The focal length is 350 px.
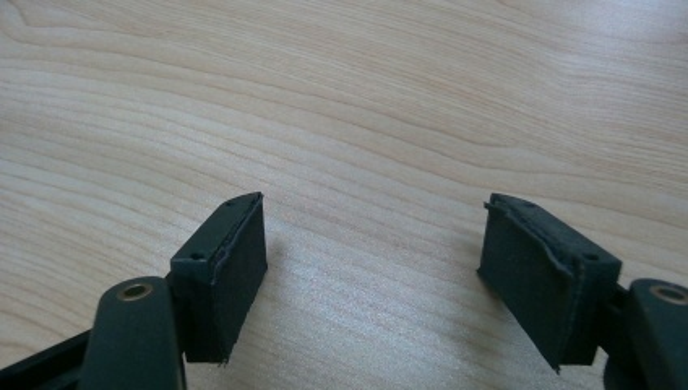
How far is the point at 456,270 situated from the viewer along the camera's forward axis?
10.8 cm

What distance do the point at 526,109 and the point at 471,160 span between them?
0.119ft

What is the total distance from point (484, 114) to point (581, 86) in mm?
46

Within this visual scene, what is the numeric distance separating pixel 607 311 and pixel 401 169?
75 millimetres

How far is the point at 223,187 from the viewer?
0.401ft

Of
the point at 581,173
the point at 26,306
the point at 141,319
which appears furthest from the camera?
the point at 581,173

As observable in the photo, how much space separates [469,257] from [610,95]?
0.099 m

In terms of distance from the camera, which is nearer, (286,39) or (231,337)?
(231,337)

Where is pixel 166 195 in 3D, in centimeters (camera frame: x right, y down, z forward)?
(-6.1, 0.0, 12.0)

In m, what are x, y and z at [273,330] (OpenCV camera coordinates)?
(-0.020, 0.038, 0.099)

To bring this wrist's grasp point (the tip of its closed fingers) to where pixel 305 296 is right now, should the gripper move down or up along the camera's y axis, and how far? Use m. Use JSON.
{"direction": "down", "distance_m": 0.021}

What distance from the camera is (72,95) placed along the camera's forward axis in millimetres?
143

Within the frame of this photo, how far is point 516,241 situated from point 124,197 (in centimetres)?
12.1

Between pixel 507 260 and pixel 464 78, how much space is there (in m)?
0.094

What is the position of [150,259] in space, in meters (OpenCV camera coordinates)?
(-0.060, 0.020, 0.109)

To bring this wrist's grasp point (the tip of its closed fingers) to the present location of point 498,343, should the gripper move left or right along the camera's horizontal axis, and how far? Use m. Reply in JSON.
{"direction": "right", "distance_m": 0.035}

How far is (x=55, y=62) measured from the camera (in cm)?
15.2

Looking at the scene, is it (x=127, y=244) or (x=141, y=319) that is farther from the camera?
(x=127, y=244)

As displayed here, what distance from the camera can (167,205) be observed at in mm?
119

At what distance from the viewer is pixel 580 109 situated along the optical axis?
140 millimetres

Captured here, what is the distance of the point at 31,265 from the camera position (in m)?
0.108

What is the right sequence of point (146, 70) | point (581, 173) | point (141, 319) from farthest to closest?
point (146, 70) → point (581, 173) → point (141, 319)

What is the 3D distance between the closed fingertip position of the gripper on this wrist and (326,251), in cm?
1.7

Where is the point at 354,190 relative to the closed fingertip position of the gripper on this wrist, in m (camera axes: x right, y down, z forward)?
(-0.005, -0.010, 0.010)

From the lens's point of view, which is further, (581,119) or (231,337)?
(581,119)

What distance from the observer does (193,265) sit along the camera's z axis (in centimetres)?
6.3

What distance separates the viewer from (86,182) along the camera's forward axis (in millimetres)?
122
